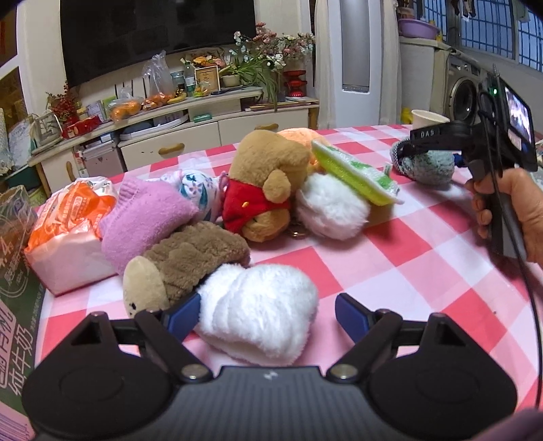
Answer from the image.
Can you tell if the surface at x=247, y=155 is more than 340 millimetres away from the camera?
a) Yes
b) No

b

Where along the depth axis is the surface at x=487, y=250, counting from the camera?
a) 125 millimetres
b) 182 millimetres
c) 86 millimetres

b

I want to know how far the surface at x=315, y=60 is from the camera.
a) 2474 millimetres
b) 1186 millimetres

b

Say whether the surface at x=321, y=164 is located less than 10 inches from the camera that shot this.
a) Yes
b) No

a

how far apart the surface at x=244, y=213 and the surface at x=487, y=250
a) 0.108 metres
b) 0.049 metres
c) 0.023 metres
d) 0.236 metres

d

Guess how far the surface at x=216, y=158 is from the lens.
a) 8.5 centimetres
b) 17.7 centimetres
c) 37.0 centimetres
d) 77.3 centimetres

c

